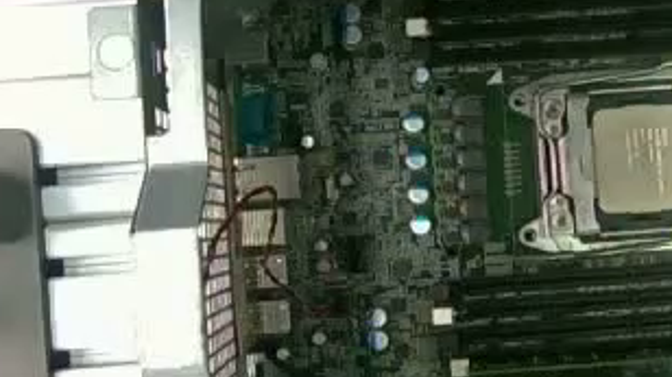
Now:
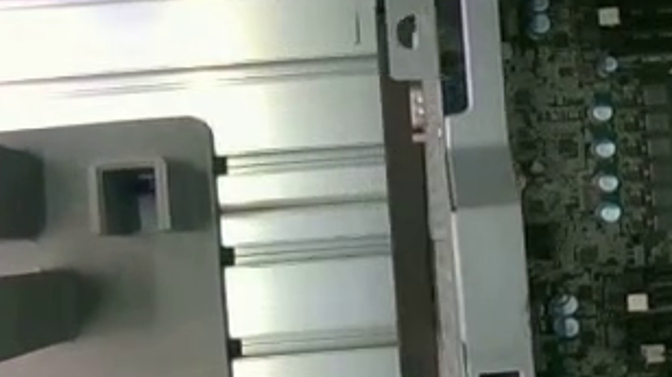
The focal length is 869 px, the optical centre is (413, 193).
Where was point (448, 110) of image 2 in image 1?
[150, 131]
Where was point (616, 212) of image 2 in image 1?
[426, 224]
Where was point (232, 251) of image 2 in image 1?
[60, 262]
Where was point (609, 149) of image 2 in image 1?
[420, 161]
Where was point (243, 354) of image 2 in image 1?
[71, 364]
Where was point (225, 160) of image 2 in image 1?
[54, 171]
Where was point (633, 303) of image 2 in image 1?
[439, 317]
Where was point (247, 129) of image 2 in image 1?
[81, 140]
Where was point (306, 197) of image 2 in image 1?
[129, 208]
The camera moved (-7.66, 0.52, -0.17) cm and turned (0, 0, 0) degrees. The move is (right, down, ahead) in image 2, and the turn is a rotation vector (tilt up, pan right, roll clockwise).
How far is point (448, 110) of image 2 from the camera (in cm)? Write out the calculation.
Same point in image 1: (150, 131)
Lens distortion: small
With the camera's turn undone = (150, 131) rotated by (0, 0, 0) degrees = (150, 131)
Shift in x = 150 - 448 = -298 px
Pixels from centre = 150 - 413 = -263 px
Depth = (focal length * move right - pixels from centre * move ahead) / shift = (869 * (-7.66) - (-263) * (-0.17)) / (-298) = (-6656.54 - 44.71) / (-298) = -6701.25 / (-298) = 22.5 cm
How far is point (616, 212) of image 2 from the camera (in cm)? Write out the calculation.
Same point in image 1: (426, 224)
Lens distortion: small
With the camera's turn undone = (426, 224) rotated by (0, 0, 0) degrees = (426, 224)
Shift in x = 426 - 616 = -190 px
Pixels from centre = 426 - 413 = 13 px
Depth = (focal length * move right - pixels from centre * move ahead) / shift = (869 * (-7.66) - 13 * (-0.17)) / (-190) = (-6656.54 - (-2.21)) / (-190) = -6654.33 / (-190) = 35.0 cm
